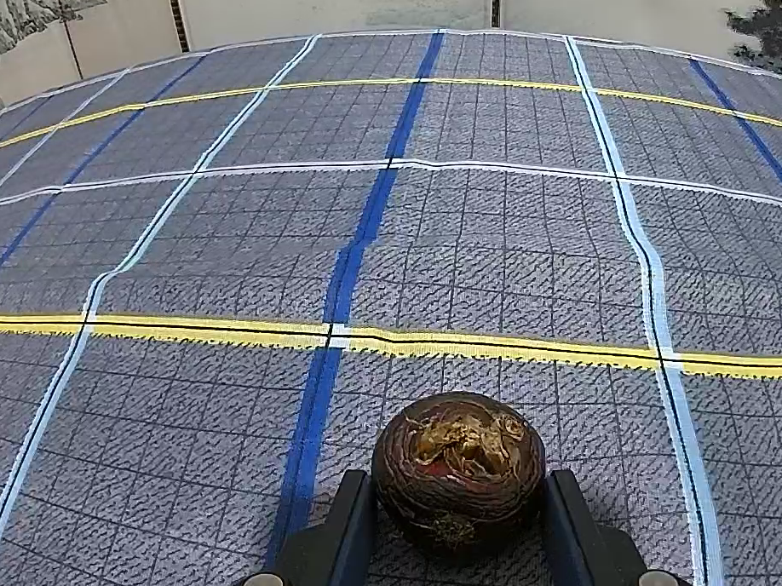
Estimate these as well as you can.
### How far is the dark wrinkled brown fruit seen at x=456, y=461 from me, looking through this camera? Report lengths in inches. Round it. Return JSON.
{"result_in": 4}

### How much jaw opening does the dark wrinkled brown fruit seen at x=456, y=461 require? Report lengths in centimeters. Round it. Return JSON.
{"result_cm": 4}

